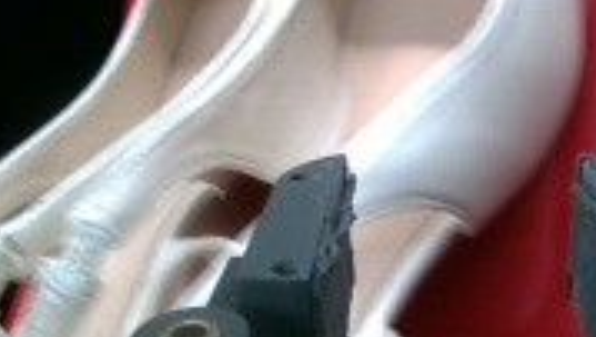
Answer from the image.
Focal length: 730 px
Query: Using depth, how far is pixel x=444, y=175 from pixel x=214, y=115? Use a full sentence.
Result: A string stretched from pixel x=444, y=175 to pixel x=214, y=115 would measure 5.9 centimeters.
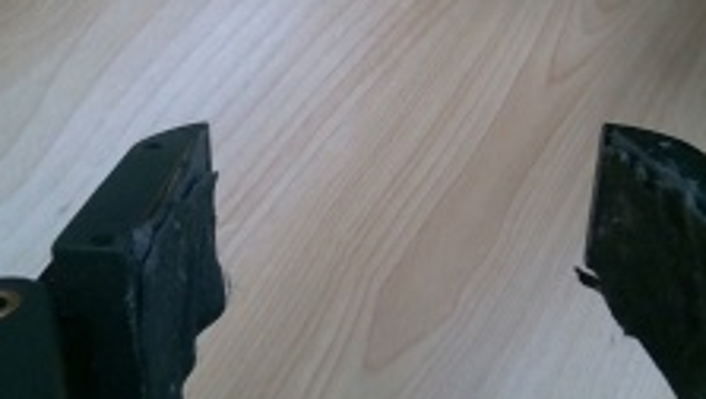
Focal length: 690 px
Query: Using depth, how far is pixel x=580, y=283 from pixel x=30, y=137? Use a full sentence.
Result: A string stretched from pixel x=580, y=283 to pixel x=30, y=137 would measure 17.7 centimeters.
